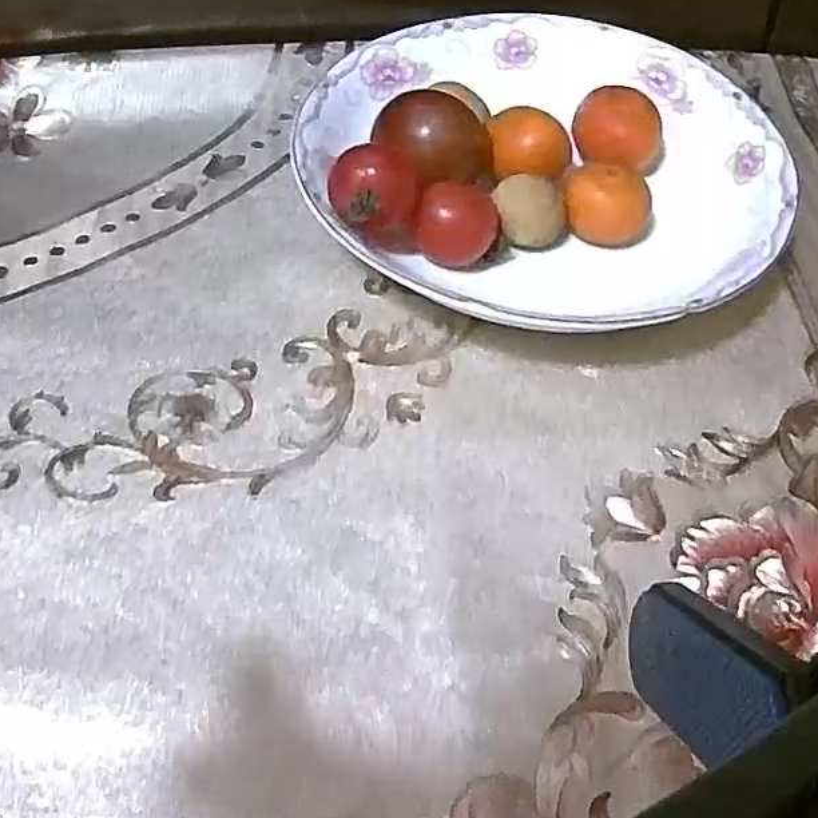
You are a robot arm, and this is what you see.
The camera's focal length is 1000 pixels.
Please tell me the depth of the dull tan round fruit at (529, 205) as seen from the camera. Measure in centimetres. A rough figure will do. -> Approx. 32 cm
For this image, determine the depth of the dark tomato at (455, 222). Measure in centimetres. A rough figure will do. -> Approx. 31 cm
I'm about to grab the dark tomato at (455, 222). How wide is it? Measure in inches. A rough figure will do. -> Approx. 1 in
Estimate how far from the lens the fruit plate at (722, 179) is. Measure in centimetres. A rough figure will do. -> Approx. 34 cm
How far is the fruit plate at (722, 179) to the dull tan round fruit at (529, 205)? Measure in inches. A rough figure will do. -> Approx. 3 in
